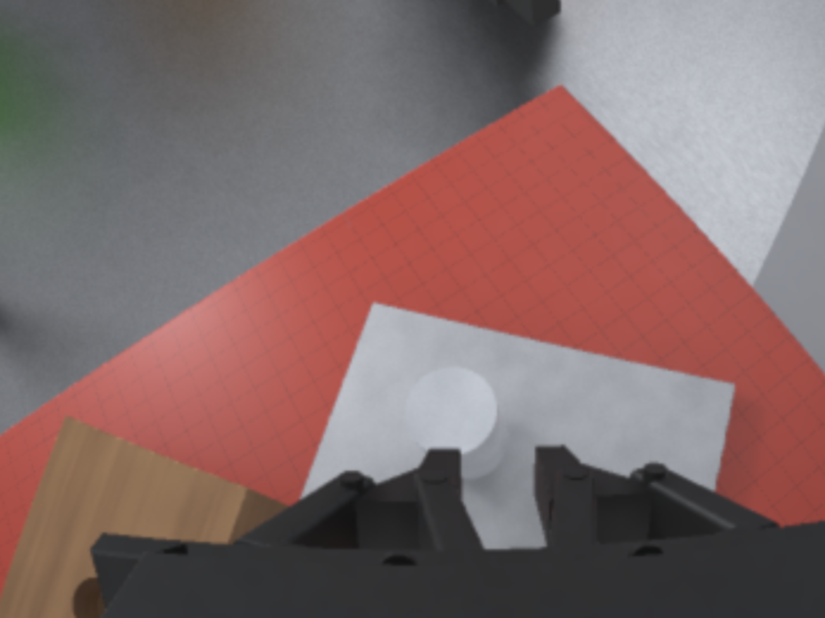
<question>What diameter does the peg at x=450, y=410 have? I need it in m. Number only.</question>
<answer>0.030</answer>
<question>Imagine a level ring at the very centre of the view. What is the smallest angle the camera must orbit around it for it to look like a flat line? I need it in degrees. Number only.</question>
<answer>63</answer>
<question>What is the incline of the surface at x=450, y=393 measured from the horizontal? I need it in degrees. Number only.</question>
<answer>0</answer>
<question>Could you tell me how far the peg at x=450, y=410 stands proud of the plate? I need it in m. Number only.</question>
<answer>0.042</answer>
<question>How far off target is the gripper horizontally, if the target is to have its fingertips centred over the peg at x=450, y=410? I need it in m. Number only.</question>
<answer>0.042</answer>
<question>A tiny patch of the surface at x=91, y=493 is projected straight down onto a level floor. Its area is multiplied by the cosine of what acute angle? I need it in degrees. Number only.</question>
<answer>0</answer>
